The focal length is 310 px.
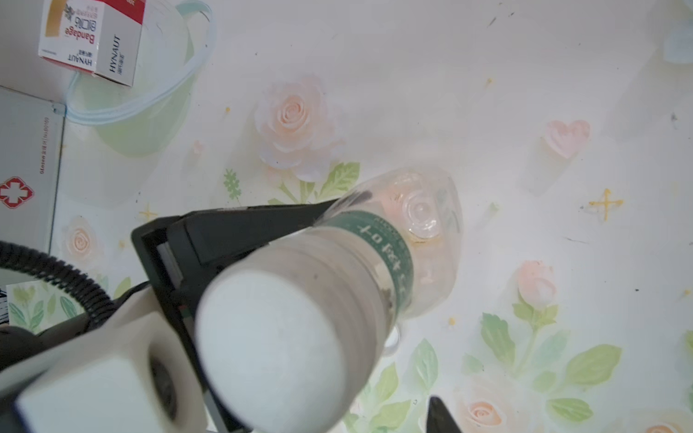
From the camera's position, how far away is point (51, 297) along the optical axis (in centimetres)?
51.4

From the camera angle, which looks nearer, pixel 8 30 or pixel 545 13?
pixel 545 13

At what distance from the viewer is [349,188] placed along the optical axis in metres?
0.344

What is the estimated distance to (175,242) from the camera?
0.139 meters

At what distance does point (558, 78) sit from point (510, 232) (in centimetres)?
13.7

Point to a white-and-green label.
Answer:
(382, 252)

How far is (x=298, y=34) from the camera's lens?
363 mm

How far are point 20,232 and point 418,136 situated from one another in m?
0.566

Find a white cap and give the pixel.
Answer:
(282, 352)

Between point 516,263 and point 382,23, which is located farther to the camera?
point 382,23

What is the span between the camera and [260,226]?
5.45 inches

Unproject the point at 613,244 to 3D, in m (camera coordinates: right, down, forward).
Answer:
(0.240, 0.024, 0.258)

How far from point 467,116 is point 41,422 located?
32.4 cm

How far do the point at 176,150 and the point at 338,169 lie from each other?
22.5 cm

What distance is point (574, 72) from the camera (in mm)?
269

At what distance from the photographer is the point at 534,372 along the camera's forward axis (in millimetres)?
281

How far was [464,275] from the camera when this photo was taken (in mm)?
302

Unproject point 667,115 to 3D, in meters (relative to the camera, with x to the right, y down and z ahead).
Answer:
(0.273, -0.080, 0.245)

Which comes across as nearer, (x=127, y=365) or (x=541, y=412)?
(x=127, y=365)
